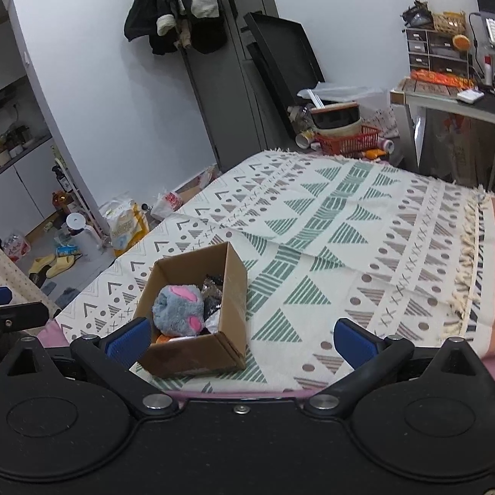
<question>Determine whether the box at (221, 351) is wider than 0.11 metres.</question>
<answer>Yes.</answer>
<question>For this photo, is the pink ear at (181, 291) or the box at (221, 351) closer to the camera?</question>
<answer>box</answer>
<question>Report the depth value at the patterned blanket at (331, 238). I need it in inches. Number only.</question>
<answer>21.3</answer>
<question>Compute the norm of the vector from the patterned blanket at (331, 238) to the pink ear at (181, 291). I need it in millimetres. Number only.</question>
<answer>303</answer>
